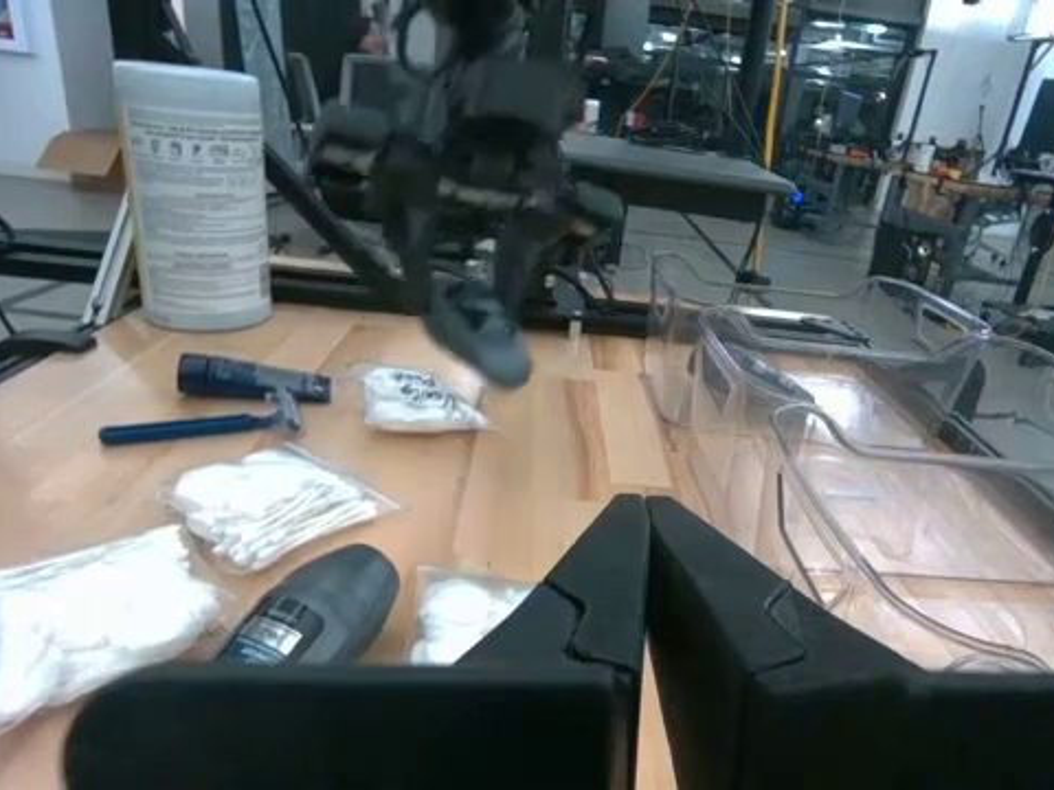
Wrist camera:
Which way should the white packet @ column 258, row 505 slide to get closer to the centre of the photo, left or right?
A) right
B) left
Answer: A
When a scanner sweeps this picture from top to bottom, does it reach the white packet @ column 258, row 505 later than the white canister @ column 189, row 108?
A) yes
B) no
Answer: A
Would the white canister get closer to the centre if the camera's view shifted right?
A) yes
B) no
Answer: B
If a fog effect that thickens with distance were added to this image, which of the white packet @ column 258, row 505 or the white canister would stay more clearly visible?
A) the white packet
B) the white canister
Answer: A
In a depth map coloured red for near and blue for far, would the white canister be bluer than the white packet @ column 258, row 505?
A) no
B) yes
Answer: B
